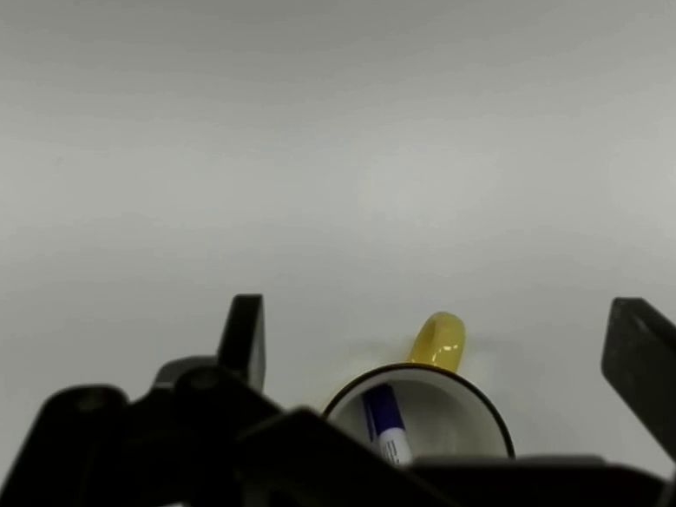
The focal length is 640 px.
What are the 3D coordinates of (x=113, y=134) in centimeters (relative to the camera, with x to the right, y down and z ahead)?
(-14.3, -7.5, 40.1)

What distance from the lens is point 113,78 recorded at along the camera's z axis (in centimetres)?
40.6

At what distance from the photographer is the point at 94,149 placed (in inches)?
15.68

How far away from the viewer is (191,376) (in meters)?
0.115

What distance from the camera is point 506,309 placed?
39.9cm

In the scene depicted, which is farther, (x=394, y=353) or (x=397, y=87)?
(x=397, y=87)

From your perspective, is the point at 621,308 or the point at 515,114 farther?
the point at 515,114

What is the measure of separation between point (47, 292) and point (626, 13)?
41.9cm

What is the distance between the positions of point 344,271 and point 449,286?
6.6cm

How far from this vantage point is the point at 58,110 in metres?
0.401

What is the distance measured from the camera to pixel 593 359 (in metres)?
0.397

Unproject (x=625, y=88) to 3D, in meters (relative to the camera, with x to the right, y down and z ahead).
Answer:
(0.189, -0.109, 0.425)

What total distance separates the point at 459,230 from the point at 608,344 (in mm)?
247

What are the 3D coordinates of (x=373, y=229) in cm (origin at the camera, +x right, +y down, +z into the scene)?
(2.2, -1.5, 40.1)

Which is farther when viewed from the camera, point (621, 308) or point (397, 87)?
point (397, 87)

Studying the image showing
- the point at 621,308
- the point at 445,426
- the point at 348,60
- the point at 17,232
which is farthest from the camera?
the point at 348,60

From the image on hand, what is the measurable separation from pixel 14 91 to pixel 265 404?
374 millimetres

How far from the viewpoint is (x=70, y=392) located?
0.348 feet

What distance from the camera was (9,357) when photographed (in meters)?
0.376

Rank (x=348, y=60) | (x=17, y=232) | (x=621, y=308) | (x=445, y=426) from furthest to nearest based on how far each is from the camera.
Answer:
1. (x=348, y=60)
2. (x=17, y=232)
3. (x=445, y=426)
4. (x=621, y=308)

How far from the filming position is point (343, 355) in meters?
0.389

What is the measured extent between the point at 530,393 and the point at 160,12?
0.338m

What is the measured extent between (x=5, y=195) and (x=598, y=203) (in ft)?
1.227
